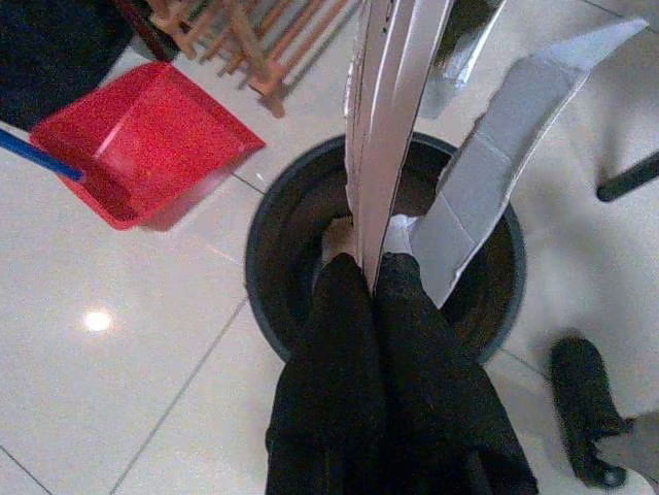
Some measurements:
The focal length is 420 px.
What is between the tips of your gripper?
A long, flat piece that looks like cardboard
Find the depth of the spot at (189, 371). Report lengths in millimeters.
627 millimetres.
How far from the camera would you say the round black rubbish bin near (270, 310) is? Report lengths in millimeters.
415 millimetres.
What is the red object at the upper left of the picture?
A dustpan
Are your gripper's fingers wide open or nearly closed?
Nearly closed
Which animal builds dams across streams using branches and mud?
The beaver
